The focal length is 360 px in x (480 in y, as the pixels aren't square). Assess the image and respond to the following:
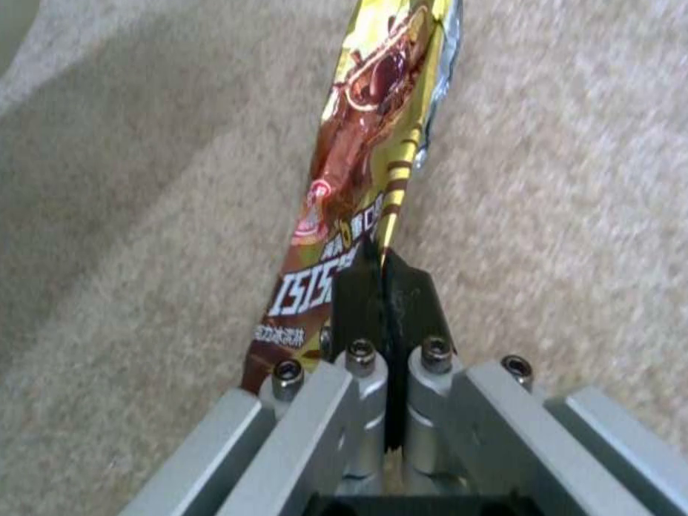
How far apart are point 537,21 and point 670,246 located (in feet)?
0.433

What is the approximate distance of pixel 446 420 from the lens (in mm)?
86

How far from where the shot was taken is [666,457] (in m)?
0.061

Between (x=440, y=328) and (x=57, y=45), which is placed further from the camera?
(x=57, y=45)

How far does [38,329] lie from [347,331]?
151mm

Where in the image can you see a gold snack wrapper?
[365, 164]

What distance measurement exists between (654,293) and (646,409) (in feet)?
0.124

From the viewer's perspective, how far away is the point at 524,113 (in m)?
0.190

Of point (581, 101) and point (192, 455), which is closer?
point (192, 455)

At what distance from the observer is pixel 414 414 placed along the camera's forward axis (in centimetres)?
9.0

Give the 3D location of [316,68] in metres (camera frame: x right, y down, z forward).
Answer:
(-0.016, -0.088, 0.224)

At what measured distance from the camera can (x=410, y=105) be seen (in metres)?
0.147

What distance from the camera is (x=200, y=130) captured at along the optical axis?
0.210 metres

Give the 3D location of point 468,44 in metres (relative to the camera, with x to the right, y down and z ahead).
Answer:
(0.076, -0.098, 0.220)

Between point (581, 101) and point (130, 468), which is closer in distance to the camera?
point (130, 468)

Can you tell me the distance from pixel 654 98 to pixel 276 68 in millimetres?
208

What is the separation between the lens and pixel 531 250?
0.155 metres

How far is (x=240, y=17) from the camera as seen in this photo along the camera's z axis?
0.859 ft
